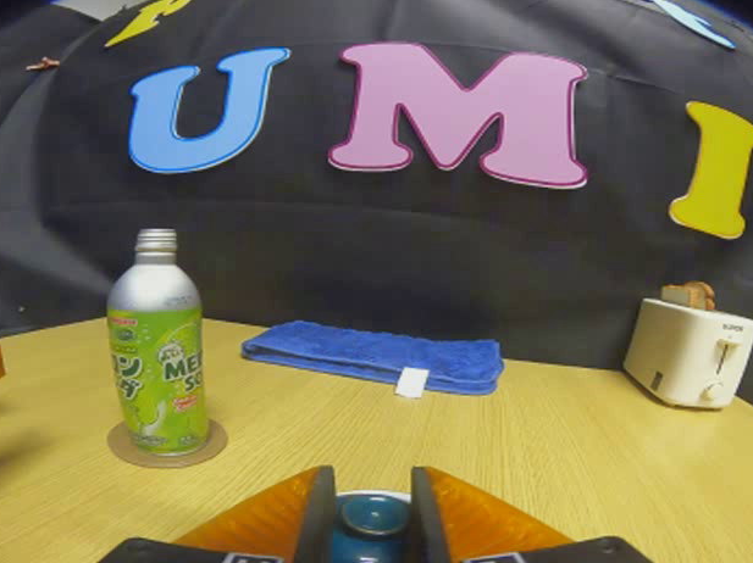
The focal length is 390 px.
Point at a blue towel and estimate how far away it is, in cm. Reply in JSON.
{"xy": [304, 345], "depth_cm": 54.5}
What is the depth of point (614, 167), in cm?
45.2
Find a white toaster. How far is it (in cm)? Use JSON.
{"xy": [690, 351], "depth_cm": 38.8}
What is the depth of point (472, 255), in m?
0.57
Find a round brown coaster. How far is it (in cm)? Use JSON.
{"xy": [120, 439], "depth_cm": 25.0}
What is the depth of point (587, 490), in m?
0.25
